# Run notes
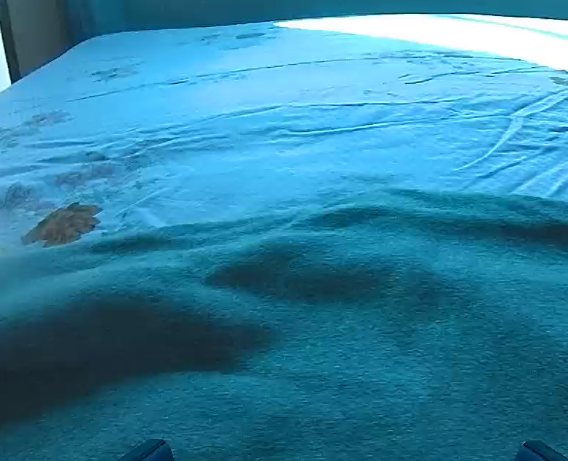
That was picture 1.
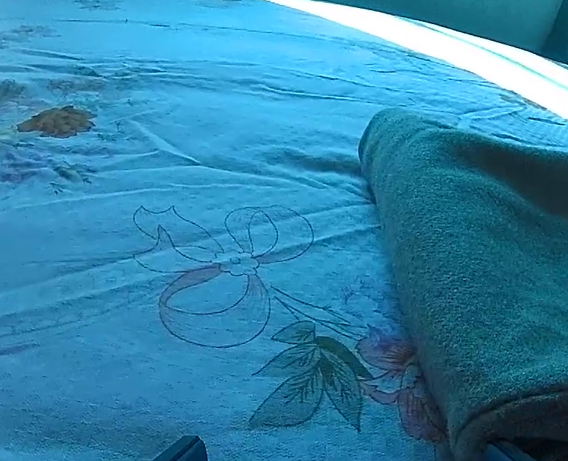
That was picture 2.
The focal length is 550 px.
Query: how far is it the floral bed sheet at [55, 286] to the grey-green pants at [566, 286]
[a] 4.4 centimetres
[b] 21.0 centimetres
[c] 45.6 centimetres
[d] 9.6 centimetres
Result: [b] 21.0 centimetres
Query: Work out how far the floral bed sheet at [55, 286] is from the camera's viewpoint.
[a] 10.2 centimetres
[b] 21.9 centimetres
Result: [b] 21.9 centimetres
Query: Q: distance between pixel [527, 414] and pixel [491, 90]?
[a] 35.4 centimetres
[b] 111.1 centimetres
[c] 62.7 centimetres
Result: [c] 62.7 centimetres
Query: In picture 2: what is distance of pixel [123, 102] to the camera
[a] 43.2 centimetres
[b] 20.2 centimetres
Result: [a] 43.2 centimetres
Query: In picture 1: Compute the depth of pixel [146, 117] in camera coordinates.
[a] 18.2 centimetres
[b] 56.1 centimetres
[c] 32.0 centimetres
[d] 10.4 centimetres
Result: [b] 56.1 centimetres
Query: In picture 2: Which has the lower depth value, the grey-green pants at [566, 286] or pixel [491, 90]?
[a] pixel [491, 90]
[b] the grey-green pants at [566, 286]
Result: [b] the grey-green pants at [566, 286]
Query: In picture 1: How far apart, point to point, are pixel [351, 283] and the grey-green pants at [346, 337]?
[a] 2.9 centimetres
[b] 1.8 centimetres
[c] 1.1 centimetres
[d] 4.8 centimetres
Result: [a] 2.9 centimetres
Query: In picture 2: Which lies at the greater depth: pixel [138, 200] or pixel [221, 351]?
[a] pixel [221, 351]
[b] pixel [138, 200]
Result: [b] pixel [138, 200]
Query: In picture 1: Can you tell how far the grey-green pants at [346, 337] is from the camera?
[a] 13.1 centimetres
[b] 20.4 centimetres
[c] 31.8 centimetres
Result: [b] 20.4 centimetres
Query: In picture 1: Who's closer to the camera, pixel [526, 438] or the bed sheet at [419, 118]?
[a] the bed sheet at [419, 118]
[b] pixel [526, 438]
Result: [b] pixel [526, 438]
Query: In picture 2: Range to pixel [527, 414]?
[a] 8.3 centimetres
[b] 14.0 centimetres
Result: [b] 14.0 centimetres
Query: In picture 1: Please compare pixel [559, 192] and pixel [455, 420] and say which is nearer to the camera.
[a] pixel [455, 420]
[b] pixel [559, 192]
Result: [a] pixel [455, 420]
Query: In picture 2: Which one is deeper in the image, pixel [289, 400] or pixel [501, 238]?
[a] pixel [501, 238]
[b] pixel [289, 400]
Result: [a] pixel [501, 238]
